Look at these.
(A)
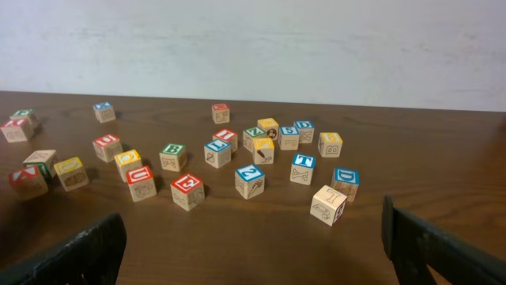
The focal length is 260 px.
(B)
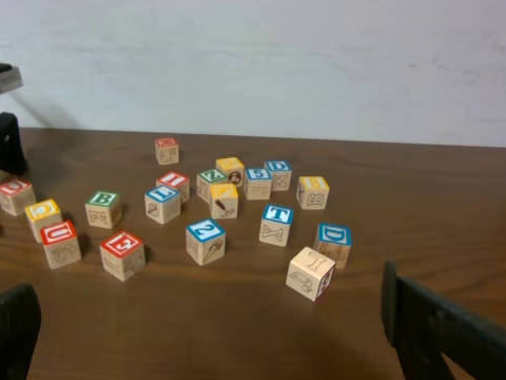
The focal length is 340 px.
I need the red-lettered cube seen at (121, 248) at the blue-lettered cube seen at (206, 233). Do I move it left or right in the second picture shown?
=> Right.
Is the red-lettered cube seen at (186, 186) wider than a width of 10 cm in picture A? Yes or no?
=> No.
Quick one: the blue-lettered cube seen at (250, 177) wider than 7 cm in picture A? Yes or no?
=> No.
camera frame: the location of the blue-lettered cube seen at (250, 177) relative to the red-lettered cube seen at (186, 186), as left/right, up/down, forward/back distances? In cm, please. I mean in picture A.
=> 7.7 cm to the right, 0.9 cm up, 1.6 cm forward.
